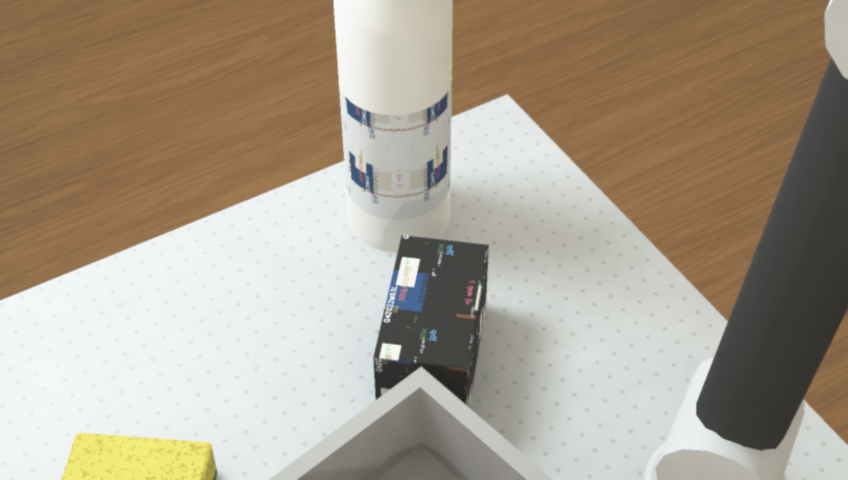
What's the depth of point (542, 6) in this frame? 2415 mm
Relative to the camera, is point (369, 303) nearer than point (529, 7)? yes
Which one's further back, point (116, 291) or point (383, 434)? point (116, 291)
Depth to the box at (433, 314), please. 1000 mm
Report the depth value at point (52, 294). 1113 mm
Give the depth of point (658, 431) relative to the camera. 1017 mm
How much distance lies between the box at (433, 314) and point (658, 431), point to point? 192 mm
